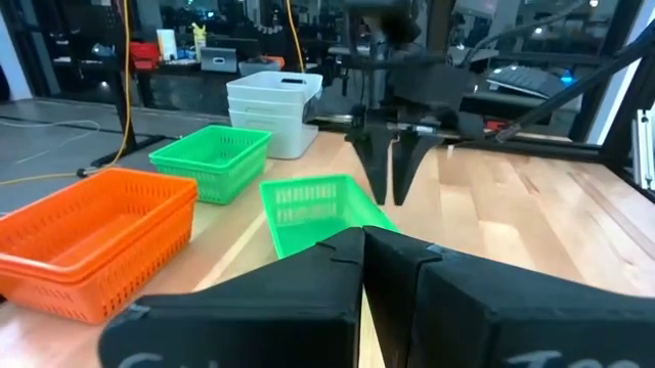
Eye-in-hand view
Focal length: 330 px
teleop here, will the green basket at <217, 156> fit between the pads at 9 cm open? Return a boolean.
false
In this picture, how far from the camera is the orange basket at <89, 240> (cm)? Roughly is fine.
approximately 36 cm
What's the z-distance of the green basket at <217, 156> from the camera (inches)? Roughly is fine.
approximately 23 in
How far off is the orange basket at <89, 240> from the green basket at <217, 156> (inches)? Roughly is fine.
approximately 10 in
